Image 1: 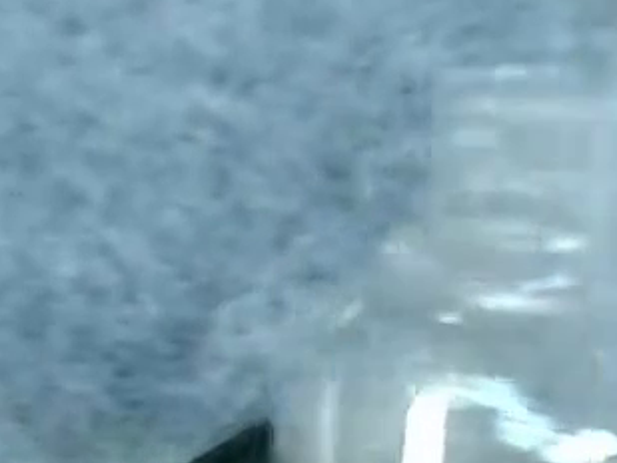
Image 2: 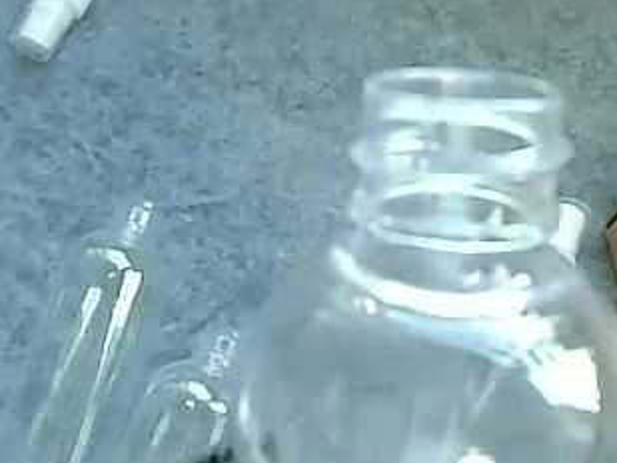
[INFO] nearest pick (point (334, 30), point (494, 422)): Point (494, 422).
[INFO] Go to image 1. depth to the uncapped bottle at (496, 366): 103mm.
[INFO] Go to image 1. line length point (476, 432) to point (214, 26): 55mm.
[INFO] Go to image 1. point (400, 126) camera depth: 102mm.
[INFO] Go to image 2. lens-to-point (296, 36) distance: 406mm.
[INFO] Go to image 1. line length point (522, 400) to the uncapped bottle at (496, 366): 5mm.
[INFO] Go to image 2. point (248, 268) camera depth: 365mm.
